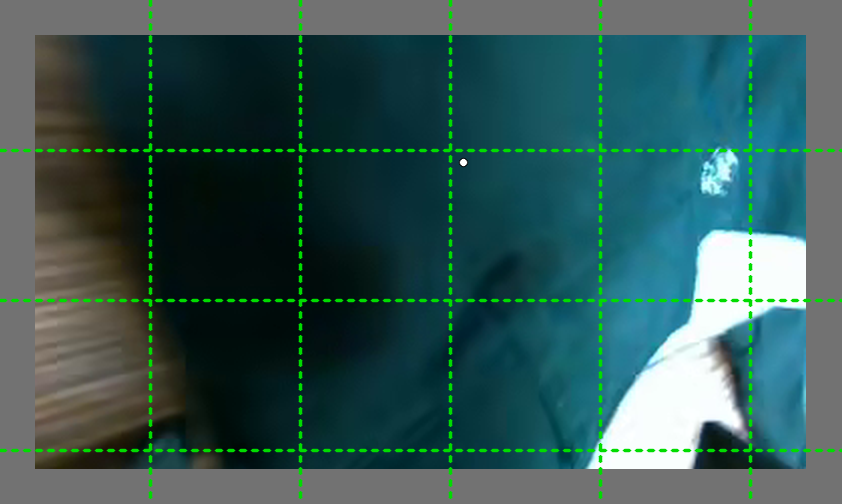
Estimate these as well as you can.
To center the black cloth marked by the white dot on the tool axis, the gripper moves 0.5cm right and 2.3cm up.
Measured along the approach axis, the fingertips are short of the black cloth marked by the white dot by 5.9cm.
